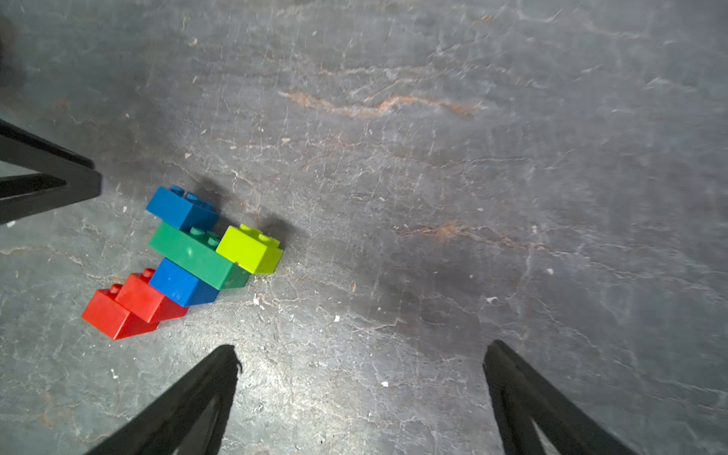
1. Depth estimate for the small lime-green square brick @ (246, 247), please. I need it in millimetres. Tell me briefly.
The depth is 173 millimeters.
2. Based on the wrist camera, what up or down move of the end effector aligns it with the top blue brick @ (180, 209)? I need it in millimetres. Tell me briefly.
13 millimeters up relative to the gripper axis.
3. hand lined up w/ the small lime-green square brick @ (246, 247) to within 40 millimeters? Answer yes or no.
No.
